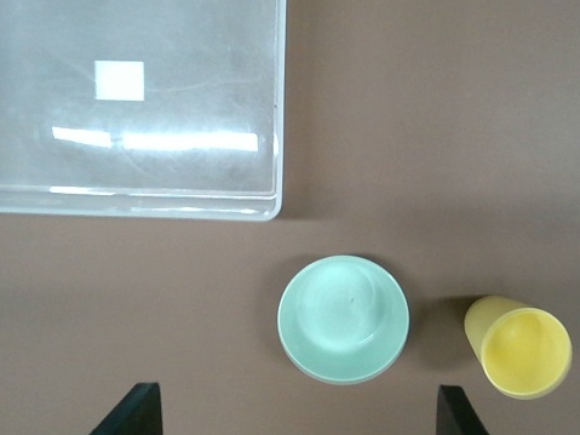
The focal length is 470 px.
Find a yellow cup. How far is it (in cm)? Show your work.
Position in the image: (522, 345)
Endpoints: (496, 296), (548, 393)
Size in the image = sqrt((548 - 496)^2 + (393 - 296)^2) = 110 px
True size: about 9.4 cm
Distance from the camera = focal length * true size / size in the image = 470 * 9.4 / 110 = 40.2 cm
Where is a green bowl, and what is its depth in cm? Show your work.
Position in the image: (344, 318)
Endpoints: (279, 319), (408, 319)
Size in the image = 408 - 279 = 129 px
True size: about 11.9 cm
Distance from the camera = focal length * true size / size in the image = 470 * 11.9 / 129 = 43.4 cm
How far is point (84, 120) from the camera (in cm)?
43.7
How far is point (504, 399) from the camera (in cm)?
47.6
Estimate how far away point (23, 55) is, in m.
0.429
